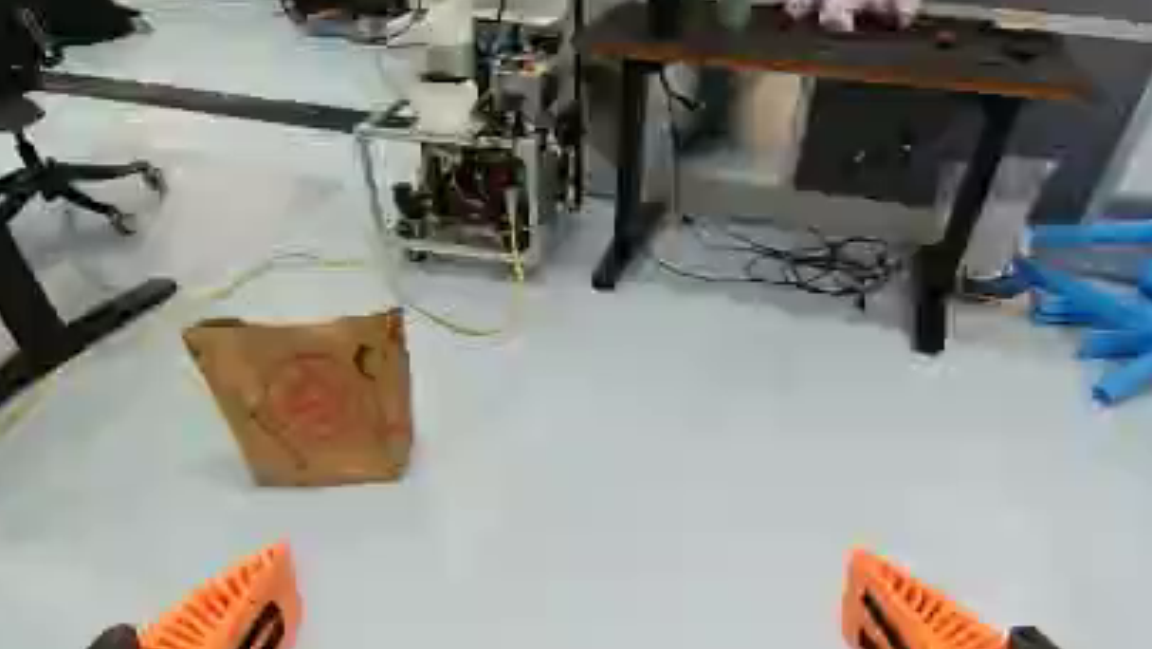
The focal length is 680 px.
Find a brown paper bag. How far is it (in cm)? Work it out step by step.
Position in the image: (314, 397)
Endpoints: (220, 405), (411, 395)
Size in pixels = sqrt((411 - 220)^2 + (405 - 395)^2) = 191 px
Real size ≈ 34.6 cm
Distance = focal length * real size / size in pixels = 680 * 34.6 / 191 = 123.2 cm
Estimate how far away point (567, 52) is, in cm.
193.5
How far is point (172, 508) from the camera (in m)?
1.32
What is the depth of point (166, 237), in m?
2.19
